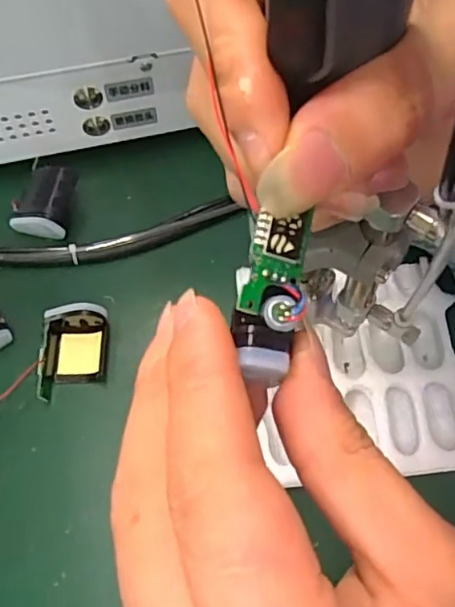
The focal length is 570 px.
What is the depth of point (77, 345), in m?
0.321
